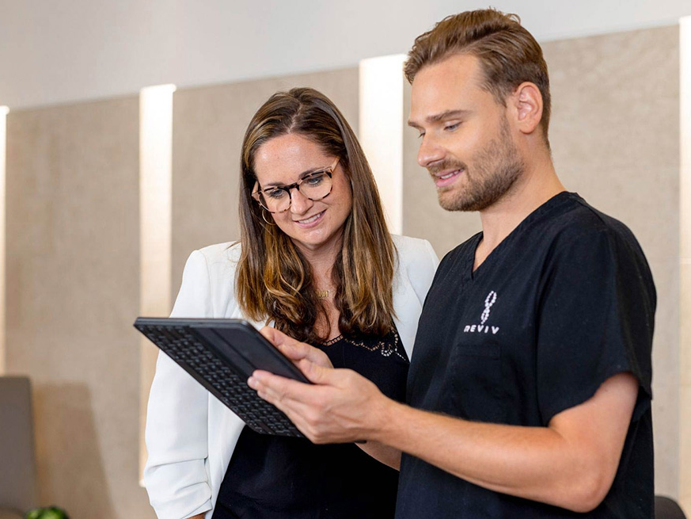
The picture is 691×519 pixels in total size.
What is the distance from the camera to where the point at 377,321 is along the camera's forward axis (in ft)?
5.50

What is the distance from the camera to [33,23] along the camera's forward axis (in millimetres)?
4385

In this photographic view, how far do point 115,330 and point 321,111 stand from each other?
2.63 m

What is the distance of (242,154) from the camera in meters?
1.76

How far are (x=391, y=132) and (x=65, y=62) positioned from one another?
1.81 metres

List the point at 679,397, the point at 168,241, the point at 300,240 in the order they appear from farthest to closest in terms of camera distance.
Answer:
1. the point at 168,241
2. the point at 679,397
3. the point at 300,240

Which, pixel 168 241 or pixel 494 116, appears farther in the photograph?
pixel 168 241

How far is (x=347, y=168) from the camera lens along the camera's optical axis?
5.69 ft

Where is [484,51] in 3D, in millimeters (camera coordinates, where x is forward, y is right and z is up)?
(1203, 180, 268)

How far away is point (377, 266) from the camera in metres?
1.73

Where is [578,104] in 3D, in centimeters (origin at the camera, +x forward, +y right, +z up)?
(275, 69, 46)

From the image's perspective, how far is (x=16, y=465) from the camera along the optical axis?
3.93 metres

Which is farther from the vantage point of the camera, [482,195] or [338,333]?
[338,333]

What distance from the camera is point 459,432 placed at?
1074mm

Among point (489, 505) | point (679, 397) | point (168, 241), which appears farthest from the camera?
point (168, 241)

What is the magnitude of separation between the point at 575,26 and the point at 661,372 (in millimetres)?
1032

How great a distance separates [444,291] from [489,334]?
0.67 ft

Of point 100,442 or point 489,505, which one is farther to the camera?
point 100,442

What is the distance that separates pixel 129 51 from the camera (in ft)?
13.1

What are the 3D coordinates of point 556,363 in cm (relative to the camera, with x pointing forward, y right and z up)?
(108, 24, -12)

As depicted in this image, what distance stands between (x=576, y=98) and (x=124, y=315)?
7.28ft

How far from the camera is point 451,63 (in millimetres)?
1220

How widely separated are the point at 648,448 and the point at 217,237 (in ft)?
8.97
